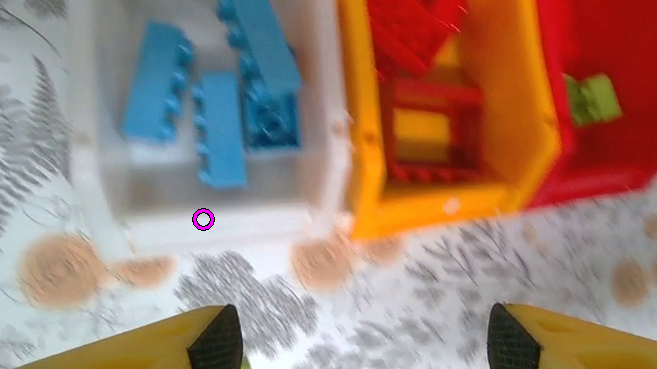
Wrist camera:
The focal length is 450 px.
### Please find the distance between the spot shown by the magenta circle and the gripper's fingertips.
15.5 cm

